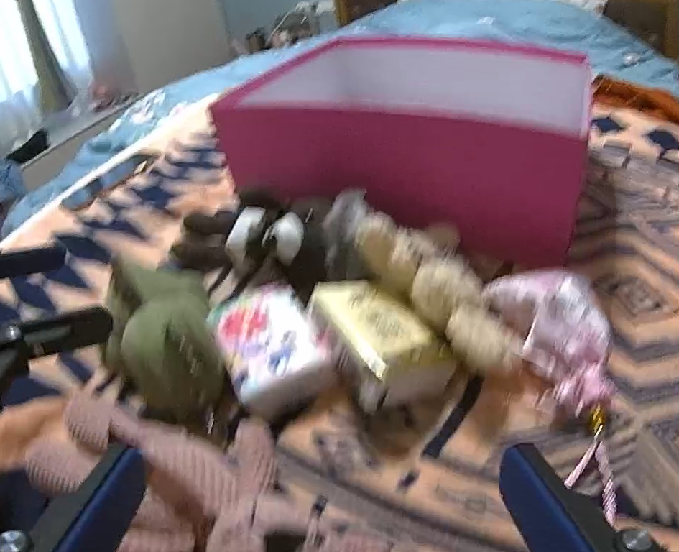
From the viewpoint of this photo, the empty magenta box @ (410, 177) is 29.4 cm away.
The spot at (379, 15) lies at a distance from the floral packet @ (274, 342) of about 200.4 cm.
From the camera's viewpoint, the farther of the pink stuffed animal @ (238, 522) and the yellow box @ (389, 328) is the yellow box.
With the floral packet @ (274, 342) set to zero depth, the spot at (174, 170) sits at 27.4 cm.
By my estimate, the pink pouch @ (561, 320) is 21.2 cm from the camera.
Between the green plush @ (166, 335) and the spot at (79, 507), the one more in the foreground is the spot at (79, 507).
